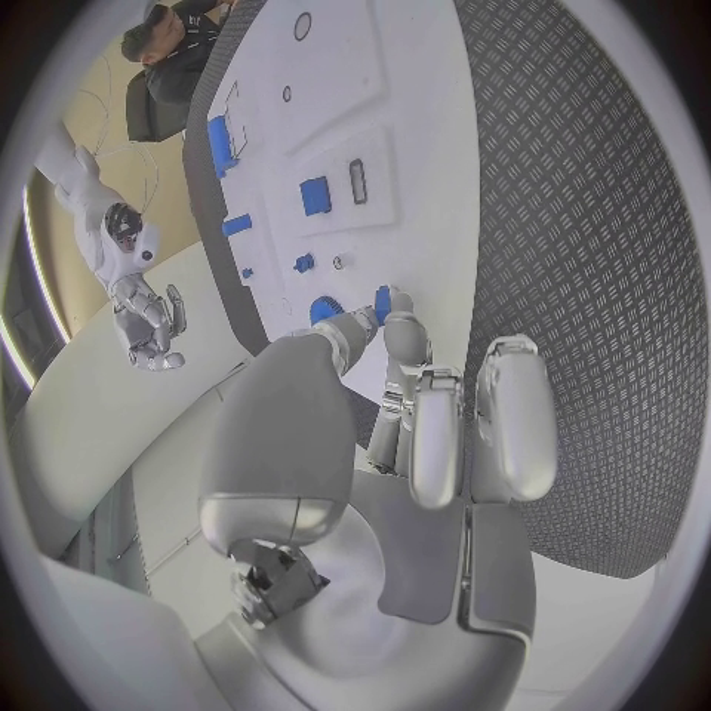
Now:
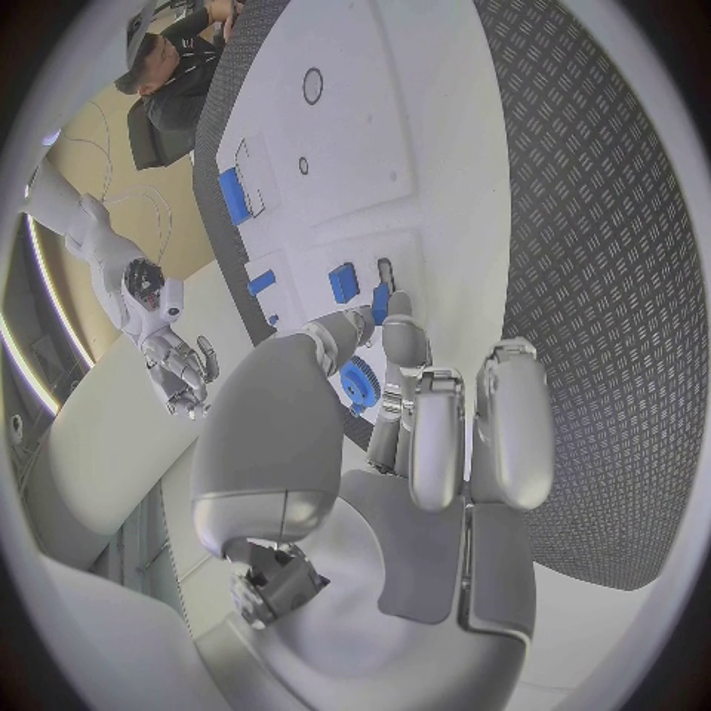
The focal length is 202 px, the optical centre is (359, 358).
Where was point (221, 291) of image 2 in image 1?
[202, 273]
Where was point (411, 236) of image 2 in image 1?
[383, 132]
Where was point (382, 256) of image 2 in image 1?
[355, 160]
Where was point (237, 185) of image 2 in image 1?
[225, 132]
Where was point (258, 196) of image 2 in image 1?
[242, 132]
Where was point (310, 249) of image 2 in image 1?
[286, 179]
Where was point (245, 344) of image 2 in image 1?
[223, 331]
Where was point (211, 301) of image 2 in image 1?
[191, 283]
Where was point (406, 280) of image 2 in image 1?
[378, 179]
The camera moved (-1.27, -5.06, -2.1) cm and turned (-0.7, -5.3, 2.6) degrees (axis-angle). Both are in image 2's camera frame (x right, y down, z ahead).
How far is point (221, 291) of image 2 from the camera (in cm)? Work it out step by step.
In image 1: (202, 273)
Lens distortion: too large to triangulate
Estimated depth ≈ 121.0 cm
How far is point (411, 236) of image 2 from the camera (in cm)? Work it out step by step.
In image 1: (383, 132)
Lens distortion: too large to triangulate
Estimated depth ≈ 10.8 cm
